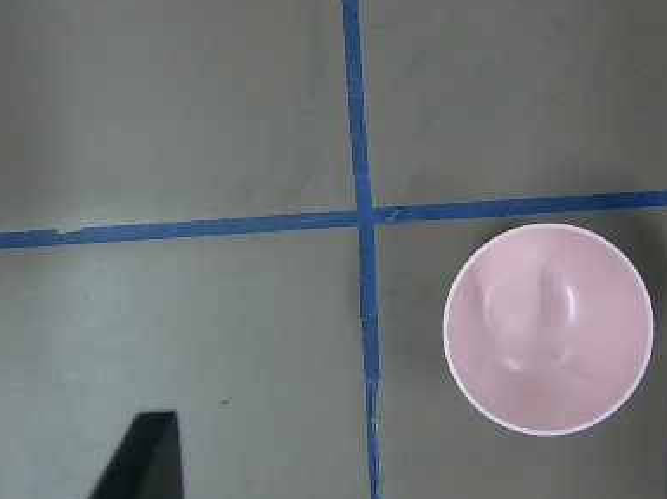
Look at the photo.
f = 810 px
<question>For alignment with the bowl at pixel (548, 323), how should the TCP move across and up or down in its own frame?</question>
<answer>The in-plane displacement from the gripper axis to the bowl at pixel (548, 323) amounts to 10 centimetres right and 10 centimetres down.</answer>
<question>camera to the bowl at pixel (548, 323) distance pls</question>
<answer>The bowl at pixel (548, 323) sits 51 centimetres from the camera.</answer>
